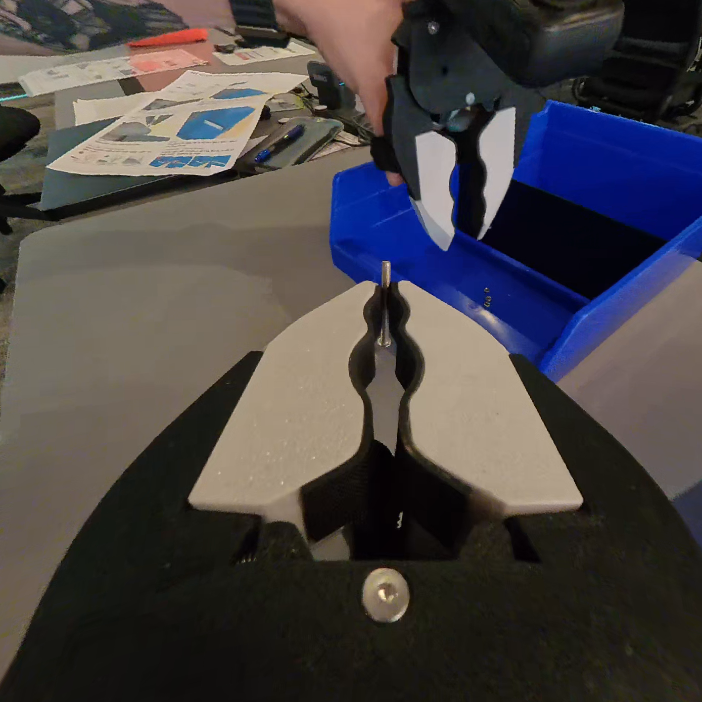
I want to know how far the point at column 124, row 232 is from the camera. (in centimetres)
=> 46.7 cm.
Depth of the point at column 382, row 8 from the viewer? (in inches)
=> 8.4 in.
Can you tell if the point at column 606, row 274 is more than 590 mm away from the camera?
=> No.
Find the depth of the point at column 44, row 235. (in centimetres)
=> 47.4 cm.
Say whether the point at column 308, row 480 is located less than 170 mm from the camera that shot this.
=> Yes.
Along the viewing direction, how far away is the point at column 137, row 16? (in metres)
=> 0.239 m.
